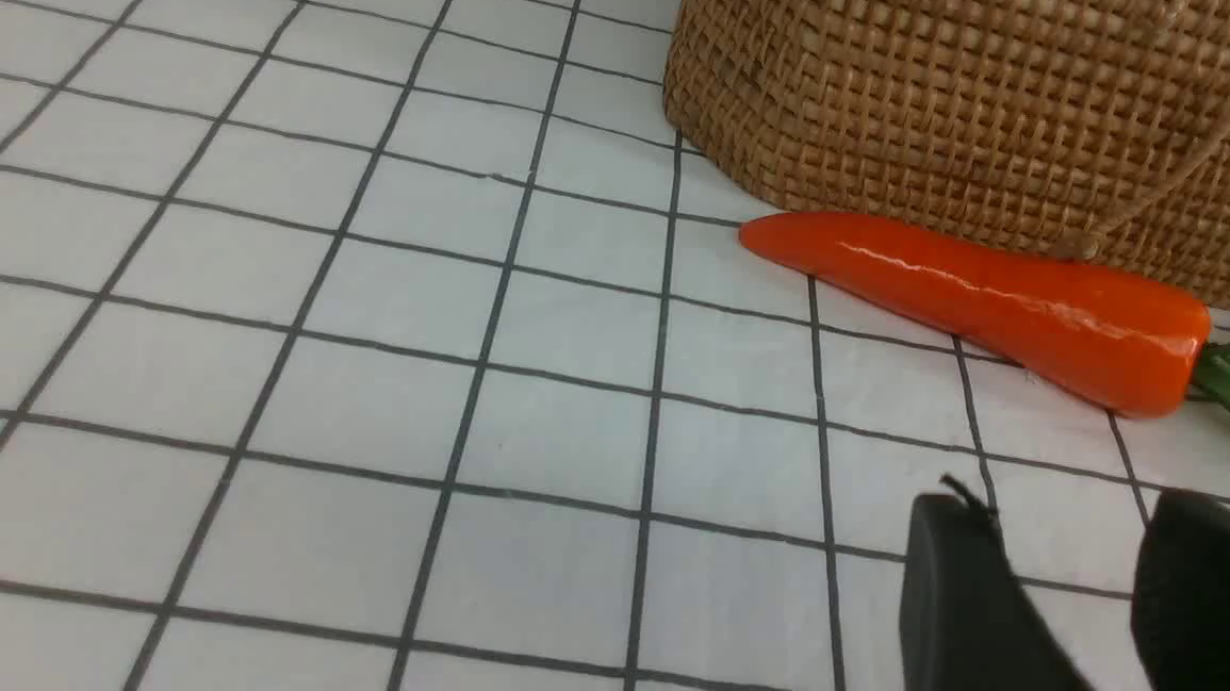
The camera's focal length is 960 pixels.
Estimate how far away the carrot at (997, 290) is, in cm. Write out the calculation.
Actual span ≈ 12.8 cm
Opposite edges: (800, 213), (1193, 368)
Apparent span = √((1193 - 800)² + (368 - 213)²) = 422 px
Distance from the camera = focal length × actual span / apparent span = 960 × 12.8 / 422 = 29.1 cm
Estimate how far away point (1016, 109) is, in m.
0.298
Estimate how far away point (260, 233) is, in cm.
28.3
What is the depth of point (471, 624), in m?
0.215
